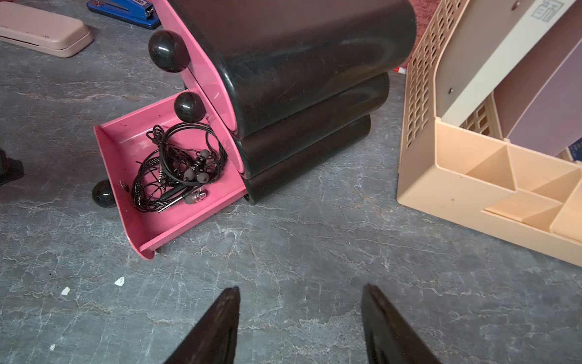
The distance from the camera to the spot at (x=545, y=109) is 9.1 inches.
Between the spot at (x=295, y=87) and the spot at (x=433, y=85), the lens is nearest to the spot at (x=295, y=87).
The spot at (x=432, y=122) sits 10.5 inches from the camera.
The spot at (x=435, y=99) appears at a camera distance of 11.1 inches.
